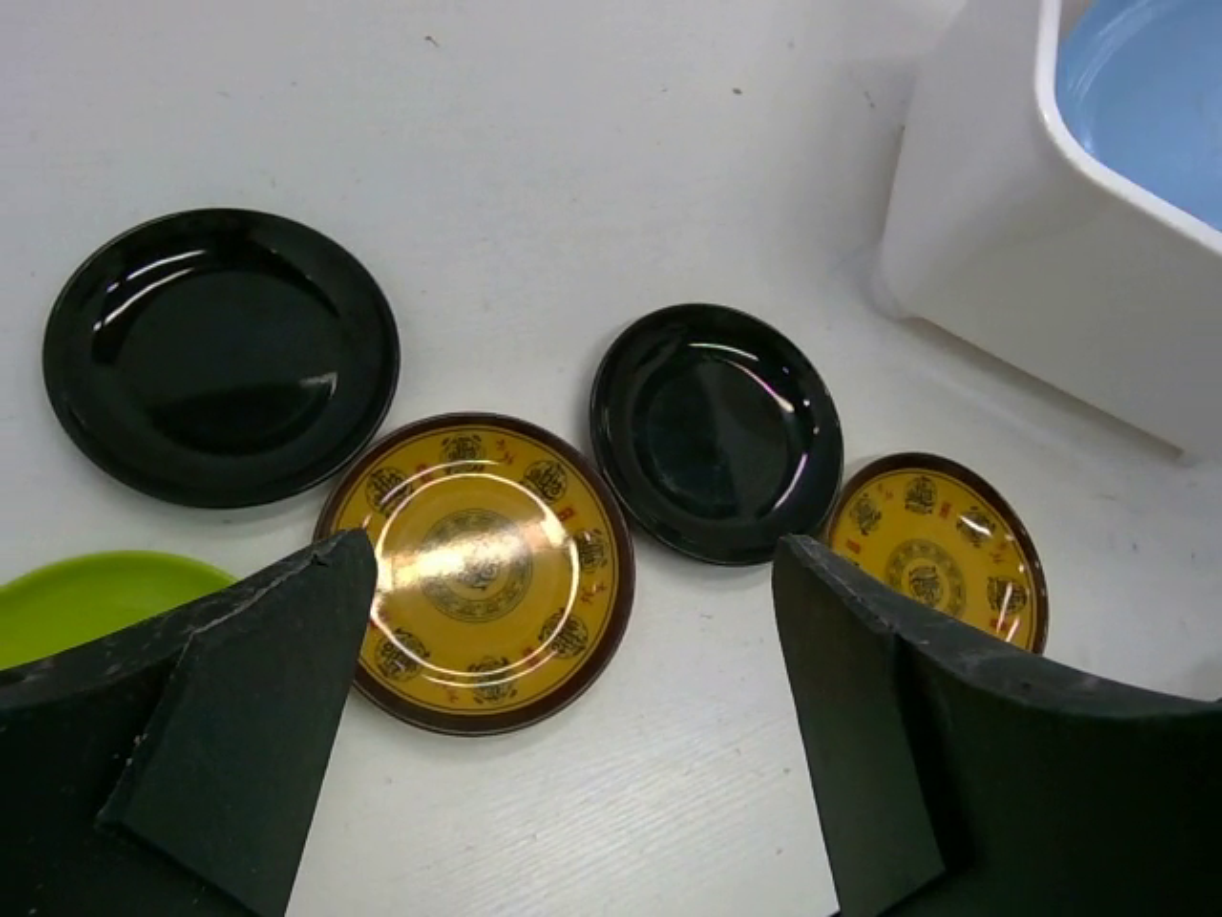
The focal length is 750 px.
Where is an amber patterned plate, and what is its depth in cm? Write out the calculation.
Pixel: (499, 533)
Opposite edges: (441, 418), (523, 724)
Span in pixels = √((523 - 441)² + (724 - 418)²) = 317 px
Actual span ≈ 14.9 cm
Depth = focal length × actual span / span in pixels = 750 × 14.9 / 317 = 35.3 cm
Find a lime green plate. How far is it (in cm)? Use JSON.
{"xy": [69, 602], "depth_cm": 30.3}
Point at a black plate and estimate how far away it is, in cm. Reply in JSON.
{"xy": [222, 344], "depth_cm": 35.5}
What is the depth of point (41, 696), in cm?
6.8
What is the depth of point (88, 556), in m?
0.31
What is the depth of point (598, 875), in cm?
34.0
